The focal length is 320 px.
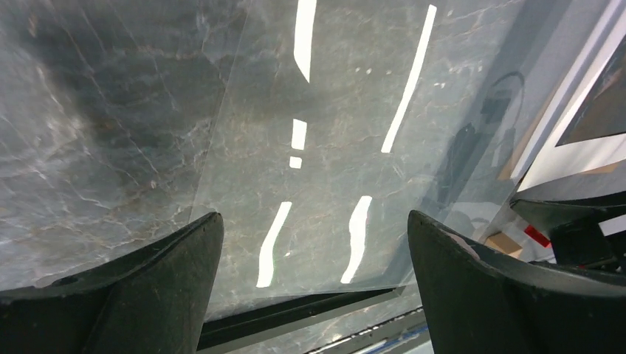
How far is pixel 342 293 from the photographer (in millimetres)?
289

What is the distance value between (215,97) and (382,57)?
8.8 centimetres

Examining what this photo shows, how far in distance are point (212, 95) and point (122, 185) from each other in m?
0.057

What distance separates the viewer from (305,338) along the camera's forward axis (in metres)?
0.310

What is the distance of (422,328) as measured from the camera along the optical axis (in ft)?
1.502

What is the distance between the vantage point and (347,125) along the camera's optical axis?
0.598 feet

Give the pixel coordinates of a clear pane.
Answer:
[332,148]

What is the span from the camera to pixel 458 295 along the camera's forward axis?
0.094 metres

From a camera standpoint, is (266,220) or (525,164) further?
(525,164)

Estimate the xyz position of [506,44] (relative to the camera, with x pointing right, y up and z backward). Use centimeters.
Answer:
(12.2, 8.7, -20.6)

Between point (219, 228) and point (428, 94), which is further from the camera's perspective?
point (428, 94)

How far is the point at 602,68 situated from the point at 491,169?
128 mm

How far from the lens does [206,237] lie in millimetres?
124

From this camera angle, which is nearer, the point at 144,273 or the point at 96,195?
the point at 144,273

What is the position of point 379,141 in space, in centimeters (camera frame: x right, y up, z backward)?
(3.9, 2.3, -20.2)

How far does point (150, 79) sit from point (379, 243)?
213mm

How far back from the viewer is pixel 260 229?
0.198 m

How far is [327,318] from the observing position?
11.03 inches
